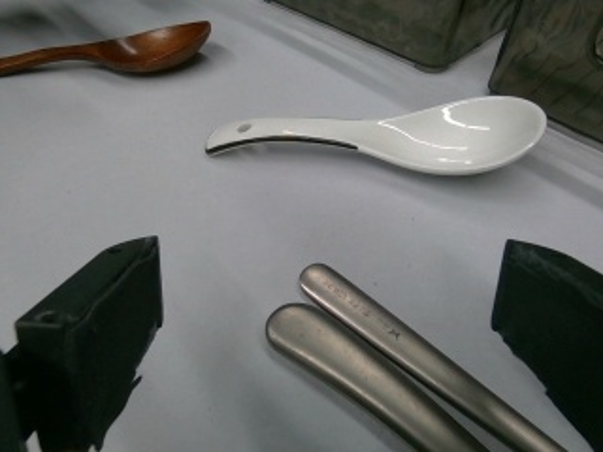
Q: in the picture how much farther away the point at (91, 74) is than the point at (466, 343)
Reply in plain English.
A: The depth gap between the point at (466, 343) and the farther point at (91, 74) is 0.108 meters.
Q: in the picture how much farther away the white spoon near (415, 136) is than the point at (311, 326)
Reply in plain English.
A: The depth gap between the point at (311, 326) and the farther white spoon near (415, 136) is 0.043 meters.
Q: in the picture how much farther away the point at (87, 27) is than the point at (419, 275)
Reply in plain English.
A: The depth gap between the point at (419, 275) and the farther point at (87, 27) is 0.131 meters.
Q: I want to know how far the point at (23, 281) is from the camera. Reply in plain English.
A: The point at (23, 281) sits 0.144 meters from the camera.
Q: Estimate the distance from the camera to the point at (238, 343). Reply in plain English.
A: From the lens, the point at (238, 343) is about 0.126 meters away.
